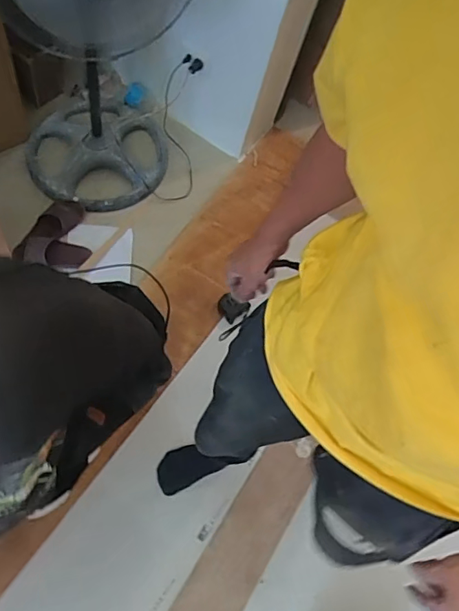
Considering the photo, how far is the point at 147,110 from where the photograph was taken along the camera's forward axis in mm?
1791

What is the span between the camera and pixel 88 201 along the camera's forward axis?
1596mm

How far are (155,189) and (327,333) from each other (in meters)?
1.33

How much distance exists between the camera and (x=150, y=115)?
5.823 feet

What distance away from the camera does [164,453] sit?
1263mm

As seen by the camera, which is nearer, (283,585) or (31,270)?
(31,270)

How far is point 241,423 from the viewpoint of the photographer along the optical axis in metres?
0.77

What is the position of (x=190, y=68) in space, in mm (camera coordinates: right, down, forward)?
(-132, -768, 1566)

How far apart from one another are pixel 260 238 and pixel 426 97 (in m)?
0.42

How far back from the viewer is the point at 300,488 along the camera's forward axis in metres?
1.25

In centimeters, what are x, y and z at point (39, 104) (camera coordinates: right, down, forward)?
(-73.3, -77.5, 179.4)

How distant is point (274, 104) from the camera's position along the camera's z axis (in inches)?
67.47

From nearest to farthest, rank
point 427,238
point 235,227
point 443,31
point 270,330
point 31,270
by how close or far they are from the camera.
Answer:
point 443,31 < point 427,238 < point 270,330 < point 31,270 < point 235,227

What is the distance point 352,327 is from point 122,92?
167.6 centimetres

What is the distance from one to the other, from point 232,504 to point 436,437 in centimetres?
95.5

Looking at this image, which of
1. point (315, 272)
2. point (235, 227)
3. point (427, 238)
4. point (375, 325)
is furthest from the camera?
point (235, 227)

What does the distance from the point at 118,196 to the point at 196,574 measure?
1.15 m

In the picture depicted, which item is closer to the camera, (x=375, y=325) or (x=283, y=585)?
(x=375, y=325)

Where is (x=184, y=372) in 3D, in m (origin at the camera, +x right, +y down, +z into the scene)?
(-0.133, 0.185, 1.387)

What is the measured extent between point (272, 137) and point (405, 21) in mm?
1714

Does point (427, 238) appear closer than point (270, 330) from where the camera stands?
Yes

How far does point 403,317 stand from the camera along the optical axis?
0.35 m

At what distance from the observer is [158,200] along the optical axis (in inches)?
66.35
